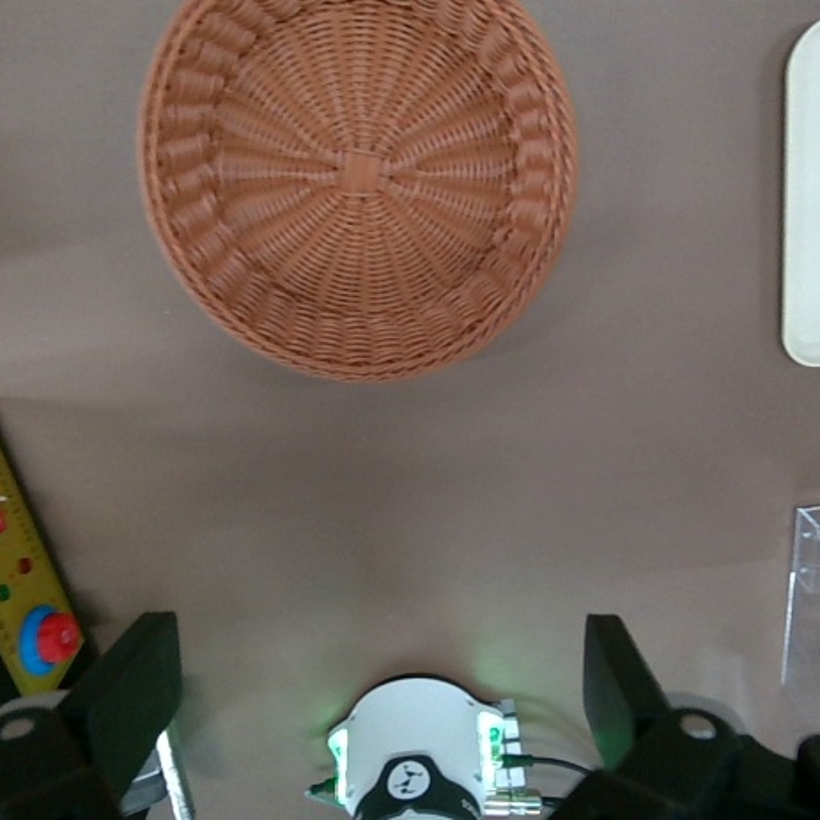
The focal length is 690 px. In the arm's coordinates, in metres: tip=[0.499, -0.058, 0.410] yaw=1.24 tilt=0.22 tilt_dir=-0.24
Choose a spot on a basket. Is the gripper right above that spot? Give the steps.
Basket: at (355, 167)
Going straight down, the gripper lands at: (408, 278)
Offset right in the picture ≈ -0.036 m
Offset up in the picture ≈ 0.083 m
Picture right, in the arm's axes = (cos(yaw), sin(yaw)) = (cos(1.24), sin(1.24)) = (0.325, 0.946)
Picture up, in the arm's axes = (-sin(yaw), cos(yaw)) = (-0.946, 0.325)
Move = offset right × picture right + offset up × picture up = -0.036 × (0.325, 0.946) + 0.083 × (-0.946, 0.325) = (-0.090, -0.007) m
Goal = tip + move = (0.499, -0.058) + (-0.090, -0.007) = (0.409, -0.065) m
Length of the move = √((-0.090)² + (-0.007)²) = 0.090 m
Lined up (within 0.02 m)? 0.090 ≥ 0.02, so no
